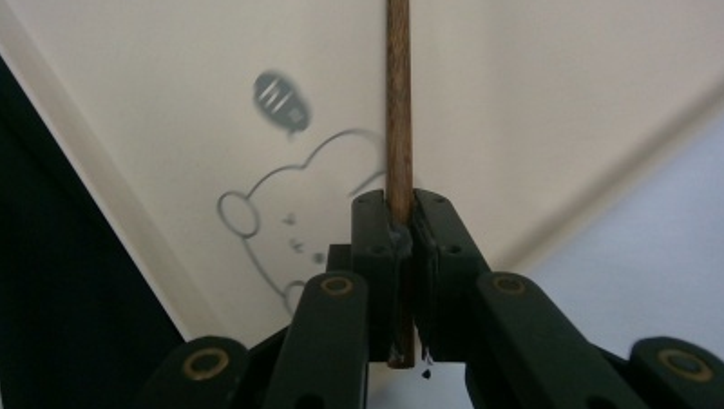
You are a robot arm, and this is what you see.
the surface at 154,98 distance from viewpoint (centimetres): 18.1
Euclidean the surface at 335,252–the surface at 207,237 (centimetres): 9.9
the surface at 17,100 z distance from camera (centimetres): 18.8
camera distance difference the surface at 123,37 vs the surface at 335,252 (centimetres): 9.4
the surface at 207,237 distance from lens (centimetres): 17.1
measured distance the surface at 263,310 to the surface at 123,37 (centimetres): 14.6
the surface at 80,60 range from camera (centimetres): 18.8
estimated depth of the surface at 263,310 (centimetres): 16.6
